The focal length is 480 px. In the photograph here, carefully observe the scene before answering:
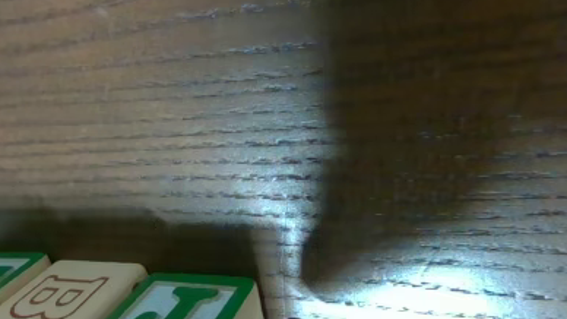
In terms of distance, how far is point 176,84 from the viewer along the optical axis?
9.6 cm

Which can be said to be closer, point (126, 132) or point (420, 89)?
point (420, 89)

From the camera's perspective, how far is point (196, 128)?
0.098 m

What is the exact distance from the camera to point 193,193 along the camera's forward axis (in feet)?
0.342

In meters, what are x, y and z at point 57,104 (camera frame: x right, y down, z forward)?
(-0.051, -0.012, 0.107)

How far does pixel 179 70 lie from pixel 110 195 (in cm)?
3.7

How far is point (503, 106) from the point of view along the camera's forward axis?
3.11 inches

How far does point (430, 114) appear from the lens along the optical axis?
0.083 m

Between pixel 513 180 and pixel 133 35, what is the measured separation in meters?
0.076

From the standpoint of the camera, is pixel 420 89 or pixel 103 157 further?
pixel 103 157

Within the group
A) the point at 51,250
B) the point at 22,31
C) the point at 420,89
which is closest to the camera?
the point at 420,89

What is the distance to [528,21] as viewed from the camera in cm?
7.4

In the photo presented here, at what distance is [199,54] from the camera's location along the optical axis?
9.3 centimetres

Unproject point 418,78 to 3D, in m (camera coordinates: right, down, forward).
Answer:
(0.023, -0.014, 0.082)

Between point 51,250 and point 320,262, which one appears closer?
point 320,262

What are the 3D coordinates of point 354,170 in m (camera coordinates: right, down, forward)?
(0.013, 0.002, 0.091)

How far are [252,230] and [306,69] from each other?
0.037m

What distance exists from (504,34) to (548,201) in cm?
3.0

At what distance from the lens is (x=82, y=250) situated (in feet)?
0.398

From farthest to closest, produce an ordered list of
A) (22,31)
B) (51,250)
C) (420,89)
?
(51,250) > (22,31) > (420,89)

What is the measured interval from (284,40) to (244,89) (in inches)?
0.49

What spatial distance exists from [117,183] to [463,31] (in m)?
0.079

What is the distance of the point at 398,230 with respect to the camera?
92mm
